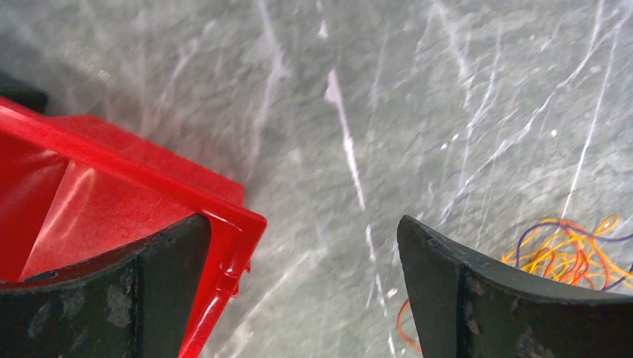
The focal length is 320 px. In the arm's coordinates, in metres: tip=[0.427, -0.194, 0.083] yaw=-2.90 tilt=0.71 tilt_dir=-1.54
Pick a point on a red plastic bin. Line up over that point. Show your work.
Red plastic bin: at (89, 178)
Going straight down, the gripper lands at: (287, 184)
Gap right in the picture ≈ -0.120 m
Gap up in the picture ≈ 0.009 m
Picture right, in the arm's axes = (cos(yaw), sin(yaw)) = (cos(-2.90), sin(-2.90)) = (-0.971, -0.239)
Picture up, in the arm's axes = (-sin(yaw), cos(yaw)) = (0.239, -0.971)
Move = gap right · picture right + gap up · picture up = -0.120 · (-0.971, -0.239) + 0.009 · (0.239, -0.971) = (0.119, 0.020) m
New position = tip + move = (0.427, -0.194) + (0.119, 0.020) = (0.546, -0.174) m
Length of the move = √(0.119² + 0.020²) = 0.121 m
Lined up before moving (within 0.02 m)? 0.121 ≥ 0.02, so no
